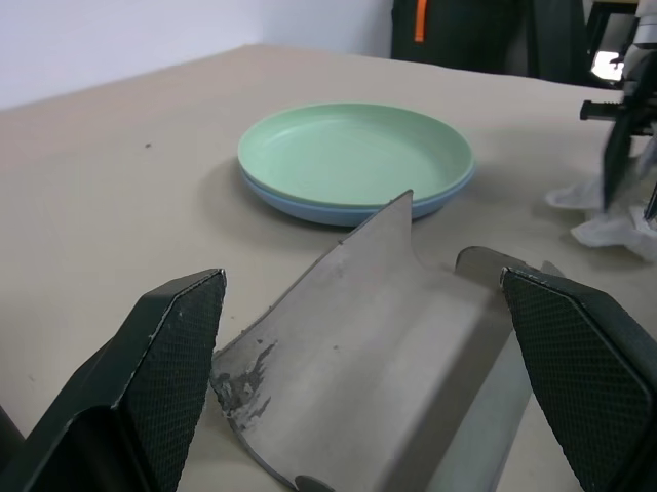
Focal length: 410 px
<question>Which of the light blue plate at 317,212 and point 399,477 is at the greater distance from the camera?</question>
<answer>the light blue plate at 317,212</answer>
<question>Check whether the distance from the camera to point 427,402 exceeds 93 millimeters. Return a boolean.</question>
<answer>true</answer>
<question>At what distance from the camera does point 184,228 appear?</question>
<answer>about 299 millimeters</answer>
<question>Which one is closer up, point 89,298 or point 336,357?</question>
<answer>point 336,357</answer>
